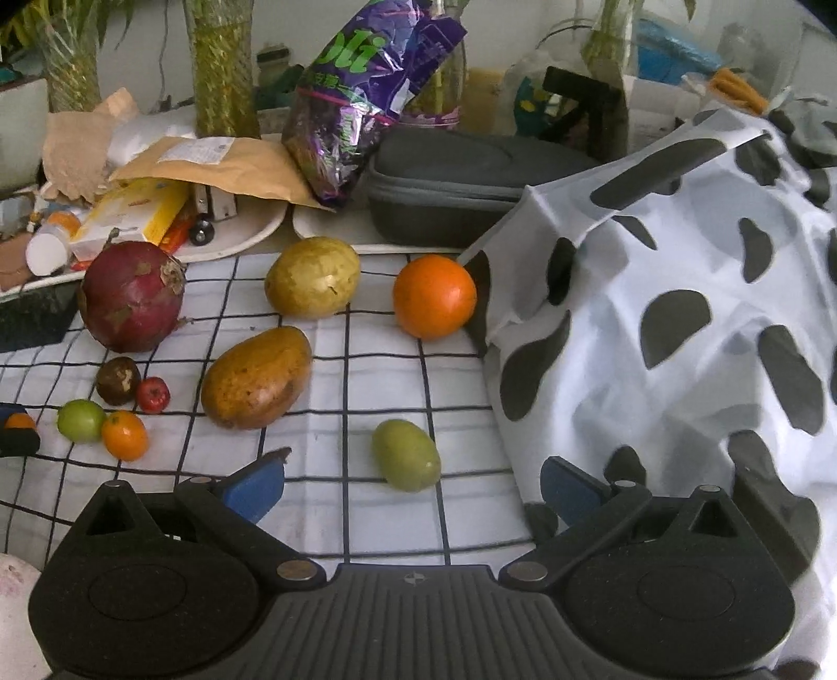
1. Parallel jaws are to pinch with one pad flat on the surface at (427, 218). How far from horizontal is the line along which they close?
2°
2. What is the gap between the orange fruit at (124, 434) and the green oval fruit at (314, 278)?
11 centimetres
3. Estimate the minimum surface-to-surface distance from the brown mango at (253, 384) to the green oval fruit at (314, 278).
2 centimetres
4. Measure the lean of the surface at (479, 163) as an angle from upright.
86°
